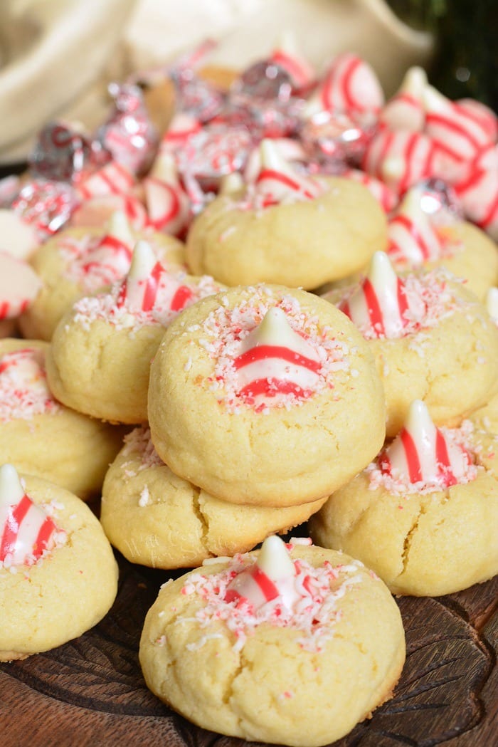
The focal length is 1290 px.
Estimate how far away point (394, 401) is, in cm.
27.9
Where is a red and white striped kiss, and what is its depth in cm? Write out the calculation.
Location: (275, 361)
Edges: (274, 307), (277, 395)
Apparent size = √((277 − 274)² + (395 − 307)²) = 88 px
Physical size ≈ 1.7 cm
Distance = focal length × physical size ÷ apparent size = 1290 × 1.7 ÷ 88 = 24.9 cm
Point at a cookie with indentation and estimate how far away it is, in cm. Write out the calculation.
Location: (265, 396)
Edges: (151, 374), (383, 423)
Apparent size = √((383 − 151)² + (423 − 374)²) = 237 px
Physical size ≈ 4.7 cm
Distance = focal length × physical size ÷ apparent size = 1290 × 4.7 ÷ 237 = 25.6 cm
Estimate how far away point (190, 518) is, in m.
0.267
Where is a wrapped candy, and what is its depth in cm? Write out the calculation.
Location: (129, 130)
Edges: (122, 85), (136, 173)
Apparent size = √((136 − 122)² + (173 − 85)²) = 89 px
Physical size ≈ 2.9 cm
Distance = focal length × physical size ÷ apparent size = 1290 × 2.9 ÷ 89 = 42.0 cm
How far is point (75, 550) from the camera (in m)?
0.265
